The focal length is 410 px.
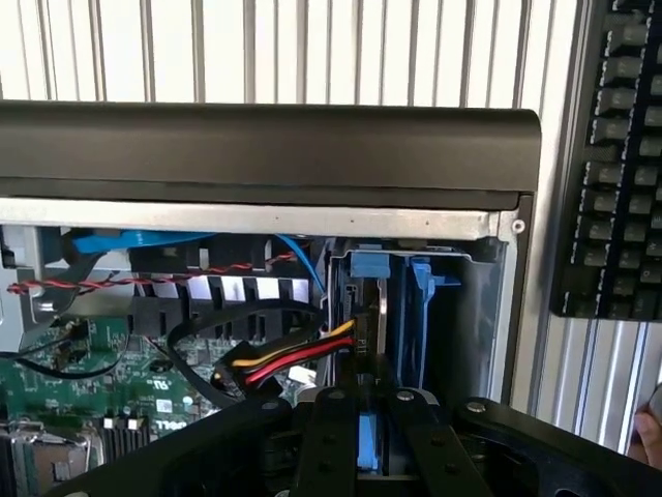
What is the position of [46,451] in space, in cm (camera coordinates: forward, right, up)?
(35.4, -25.0, -17.5)

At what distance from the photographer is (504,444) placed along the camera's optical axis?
93 millimetres

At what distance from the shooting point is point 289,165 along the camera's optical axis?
0.491 feet

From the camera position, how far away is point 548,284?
1.065 feet

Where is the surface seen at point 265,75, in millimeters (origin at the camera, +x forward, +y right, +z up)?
(313, -50, 137)

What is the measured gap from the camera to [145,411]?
1.134 ft

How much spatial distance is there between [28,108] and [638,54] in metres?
0.34

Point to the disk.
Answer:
[369,440]

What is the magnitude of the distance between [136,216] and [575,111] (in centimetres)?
30.1

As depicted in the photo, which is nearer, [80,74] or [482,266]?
[482,266]

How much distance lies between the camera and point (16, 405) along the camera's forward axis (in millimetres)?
351

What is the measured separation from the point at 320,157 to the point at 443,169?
0.147 feet

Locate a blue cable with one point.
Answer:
[134,240]

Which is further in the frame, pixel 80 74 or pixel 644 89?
pixel 80 74

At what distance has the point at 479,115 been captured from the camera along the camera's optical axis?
0.15m

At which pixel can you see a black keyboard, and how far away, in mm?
(621, 167), 273 mm

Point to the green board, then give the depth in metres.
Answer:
(94, 383), 0.343 metres

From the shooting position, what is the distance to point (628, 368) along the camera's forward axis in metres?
0.34

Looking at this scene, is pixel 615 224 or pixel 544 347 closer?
pixel 615 224

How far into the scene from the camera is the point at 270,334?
246mm

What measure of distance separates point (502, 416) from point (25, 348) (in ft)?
0.92
